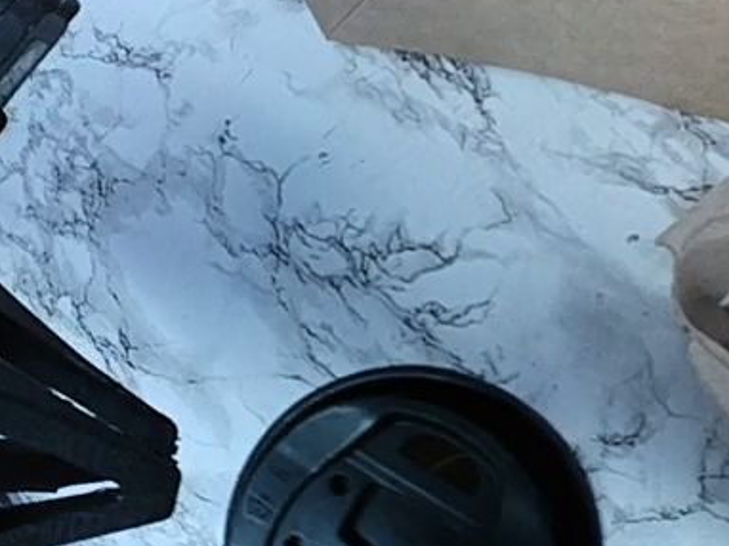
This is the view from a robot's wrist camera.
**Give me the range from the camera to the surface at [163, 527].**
~27.6 cm

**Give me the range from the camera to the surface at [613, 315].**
~24.0 cm

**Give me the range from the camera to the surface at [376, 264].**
~28.0 cm

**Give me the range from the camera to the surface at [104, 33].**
~40.4 cm

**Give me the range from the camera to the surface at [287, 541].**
~13.3 cm

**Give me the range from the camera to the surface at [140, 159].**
~35.1 cm

